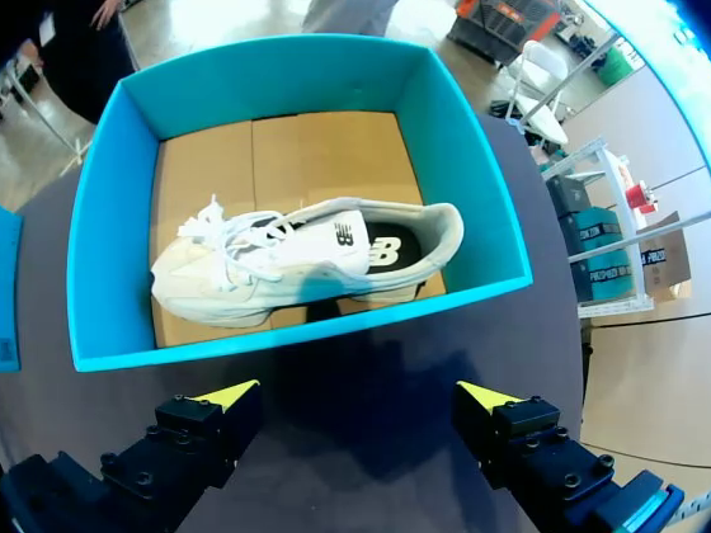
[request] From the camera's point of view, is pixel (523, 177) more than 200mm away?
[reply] yes
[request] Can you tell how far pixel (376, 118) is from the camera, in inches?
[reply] 14.0in
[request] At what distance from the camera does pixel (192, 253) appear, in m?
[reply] 0.202m
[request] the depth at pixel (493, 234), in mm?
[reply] 225mm
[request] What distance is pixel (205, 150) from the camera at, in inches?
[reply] 11.5in
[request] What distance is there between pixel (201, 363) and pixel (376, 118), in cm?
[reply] 39.7cm
